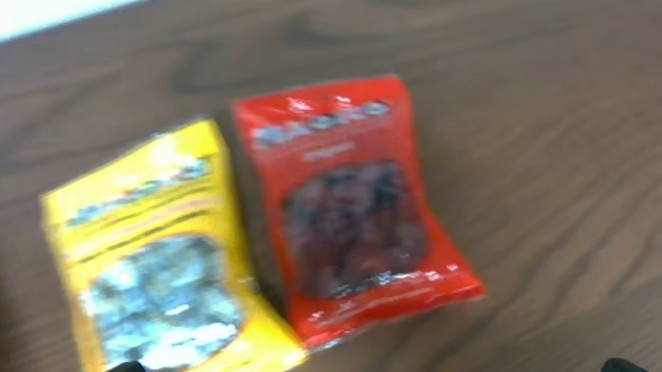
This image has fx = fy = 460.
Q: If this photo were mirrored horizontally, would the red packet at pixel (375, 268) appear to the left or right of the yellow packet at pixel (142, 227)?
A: left
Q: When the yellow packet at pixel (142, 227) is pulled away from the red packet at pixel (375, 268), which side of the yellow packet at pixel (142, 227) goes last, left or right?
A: right
